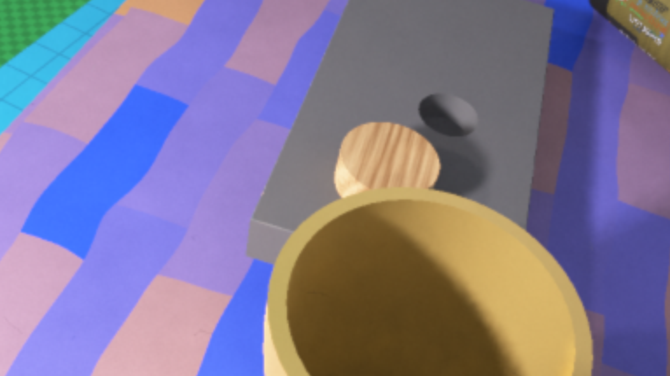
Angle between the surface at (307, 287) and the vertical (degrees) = 5 deg
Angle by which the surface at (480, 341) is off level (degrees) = 81 deg
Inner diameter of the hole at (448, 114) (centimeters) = 3 centimetres
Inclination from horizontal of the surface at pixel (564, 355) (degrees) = 88 deg
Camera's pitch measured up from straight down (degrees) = 43 deg
